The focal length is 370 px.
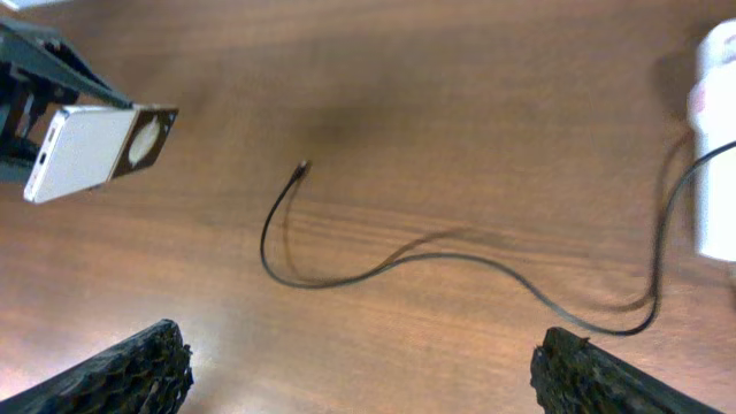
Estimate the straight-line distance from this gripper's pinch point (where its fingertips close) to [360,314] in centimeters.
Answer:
30.8

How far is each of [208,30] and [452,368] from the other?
59.9cm

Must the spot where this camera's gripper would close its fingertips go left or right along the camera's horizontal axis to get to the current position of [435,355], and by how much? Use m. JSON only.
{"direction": "right", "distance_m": 0.068}

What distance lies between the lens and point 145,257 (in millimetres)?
512

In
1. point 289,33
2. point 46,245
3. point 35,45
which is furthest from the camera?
point 46,245

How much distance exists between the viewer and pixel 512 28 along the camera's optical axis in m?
0.422

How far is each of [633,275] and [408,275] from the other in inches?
7.85

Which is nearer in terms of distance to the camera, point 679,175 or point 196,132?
point 679,175

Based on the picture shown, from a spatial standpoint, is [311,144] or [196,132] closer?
[311,144]

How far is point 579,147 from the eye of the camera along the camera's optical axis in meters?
0.364

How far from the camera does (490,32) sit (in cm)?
42.9

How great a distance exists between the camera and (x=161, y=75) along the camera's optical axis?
1.980 ft

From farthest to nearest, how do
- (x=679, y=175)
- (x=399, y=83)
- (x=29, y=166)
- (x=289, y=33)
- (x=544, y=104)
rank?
1. (x=289, y=33)
2. (x=399, y=83)
3. (x=544, y=104)
4. (x=679, y=175)
5. (x=29, y=166)

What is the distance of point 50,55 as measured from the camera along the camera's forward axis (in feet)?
0.842

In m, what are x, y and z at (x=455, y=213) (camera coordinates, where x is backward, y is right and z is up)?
(-0.387, 0.094, -0.008)

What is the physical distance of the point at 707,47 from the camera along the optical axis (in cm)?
33.8

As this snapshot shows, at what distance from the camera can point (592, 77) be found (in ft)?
1.239

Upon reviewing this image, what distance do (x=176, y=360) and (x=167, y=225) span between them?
47.7 cm

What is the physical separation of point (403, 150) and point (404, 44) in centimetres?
14.3

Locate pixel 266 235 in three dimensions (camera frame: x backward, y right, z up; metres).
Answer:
(-0.456, -0.120, -0.036)

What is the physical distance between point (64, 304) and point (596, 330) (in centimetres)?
67.4

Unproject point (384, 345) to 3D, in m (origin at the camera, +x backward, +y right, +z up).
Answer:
(-0.376, 0.020, -0.141)

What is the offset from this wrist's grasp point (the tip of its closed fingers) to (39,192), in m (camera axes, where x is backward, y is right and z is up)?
(-0.155, -0.219, 0.044)

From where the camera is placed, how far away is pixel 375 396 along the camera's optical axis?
366 millimetres

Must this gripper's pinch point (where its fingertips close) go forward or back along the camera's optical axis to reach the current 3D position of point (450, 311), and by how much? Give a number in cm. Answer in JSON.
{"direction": "forward", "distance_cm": 26.9}

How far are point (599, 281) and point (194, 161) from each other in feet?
1.668

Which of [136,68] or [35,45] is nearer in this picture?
[35,45]
